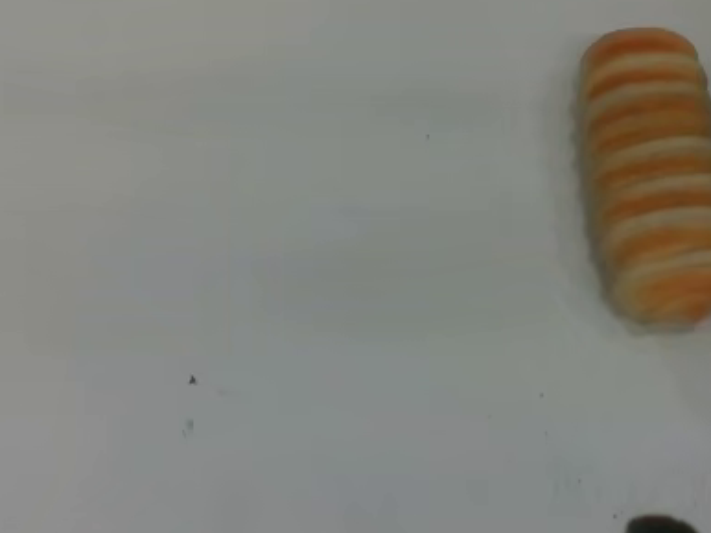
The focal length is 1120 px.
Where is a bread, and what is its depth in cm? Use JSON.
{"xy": [664, 224], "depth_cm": 49.8}
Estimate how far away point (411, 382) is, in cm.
50.7
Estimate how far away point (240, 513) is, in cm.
48.2
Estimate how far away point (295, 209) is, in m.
0.537
